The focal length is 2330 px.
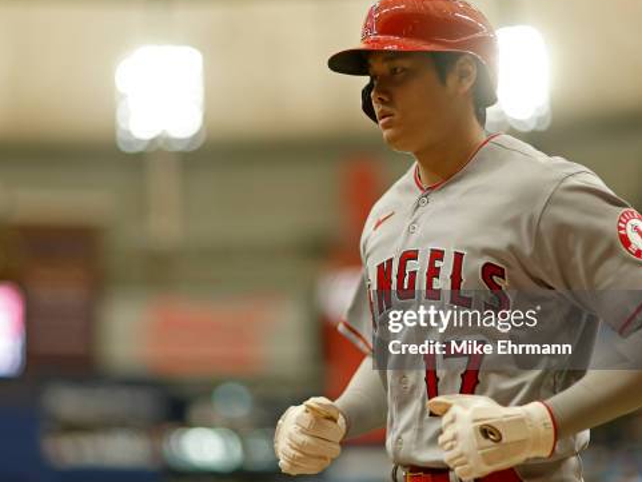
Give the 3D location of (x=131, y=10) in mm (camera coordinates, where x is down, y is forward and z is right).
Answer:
(-4518, 45501, -3709)

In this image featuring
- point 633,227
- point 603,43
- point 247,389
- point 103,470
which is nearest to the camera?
point 633,227

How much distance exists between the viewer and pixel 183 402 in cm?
2346

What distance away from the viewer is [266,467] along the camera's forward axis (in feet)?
81.7

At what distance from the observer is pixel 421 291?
16.2 ft

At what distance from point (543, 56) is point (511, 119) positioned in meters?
1.63

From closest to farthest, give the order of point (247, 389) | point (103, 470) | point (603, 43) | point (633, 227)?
point (633, 227) < point (103, 470) < point (247, 389) < point (603, 43)

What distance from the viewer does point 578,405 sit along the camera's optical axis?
4333 millimetres

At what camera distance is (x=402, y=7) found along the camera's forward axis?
503cm

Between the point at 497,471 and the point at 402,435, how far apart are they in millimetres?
367

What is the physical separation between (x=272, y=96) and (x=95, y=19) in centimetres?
377

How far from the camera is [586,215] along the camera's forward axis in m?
4.60

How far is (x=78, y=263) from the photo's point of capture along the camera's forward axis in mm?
21292

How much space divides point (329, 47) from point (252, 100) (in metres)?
1.82

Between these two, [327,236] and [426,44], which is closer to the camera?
[426,44]

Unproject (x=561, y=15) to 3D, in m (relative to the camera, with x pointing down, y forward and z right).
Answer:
(-4.13, 42.67, 4.40)

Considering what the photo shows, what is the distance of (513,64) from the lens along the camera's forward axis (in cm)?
4144

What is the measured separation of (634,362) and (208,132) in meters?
41.4

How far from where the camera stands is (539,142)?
4301 centimetres

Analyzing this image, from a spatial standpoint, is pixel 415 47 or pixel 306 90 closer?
pixel 415 47

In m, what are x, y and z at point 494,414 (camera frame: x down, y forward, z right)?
(0.31, 4.20, 0.31)

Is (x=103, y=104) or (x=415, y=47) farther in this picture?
(x=103, y=104)

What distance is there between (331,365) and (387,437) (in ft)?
90.4
